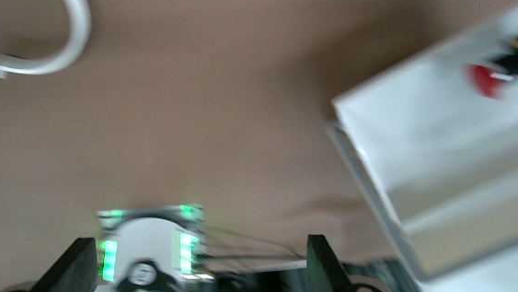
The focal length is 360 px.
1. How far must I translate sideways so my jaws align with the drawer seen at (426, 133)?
27.3 centimeters to the right
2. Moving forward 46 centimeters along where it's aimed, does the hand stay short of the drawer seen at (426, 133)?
No
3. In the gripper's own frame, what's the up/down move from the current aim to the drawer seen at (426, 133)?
0.4 centimeters up
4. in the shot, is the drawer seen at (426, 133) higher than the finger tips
Yes
